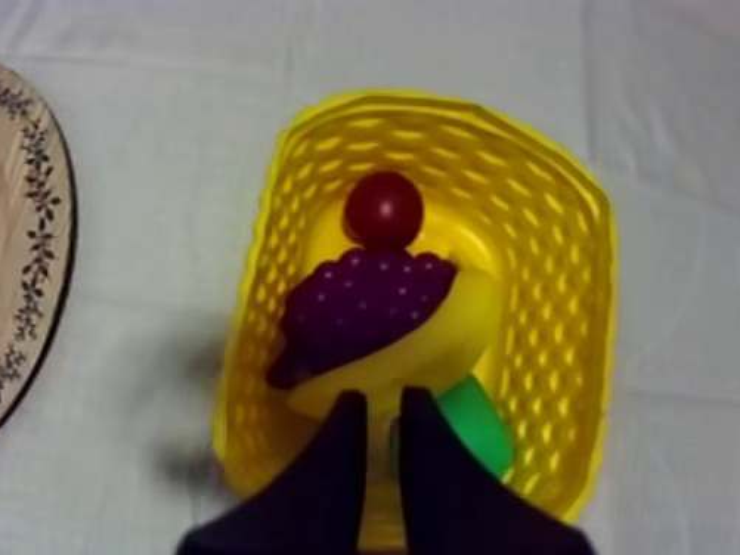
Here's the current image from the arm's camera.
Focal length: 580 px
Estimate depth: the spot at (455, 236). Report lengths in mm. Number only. 365
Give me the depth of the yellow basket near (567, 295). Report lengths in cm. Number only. 30.6
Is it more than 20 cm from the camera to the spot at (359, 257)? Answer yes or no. Yes.
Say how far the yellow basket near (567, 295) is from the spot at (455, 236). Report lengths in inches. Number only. 3.5
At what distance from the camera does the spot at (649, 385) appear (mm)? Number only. 367
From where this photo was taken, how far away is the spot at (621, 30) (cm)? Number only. 44.0
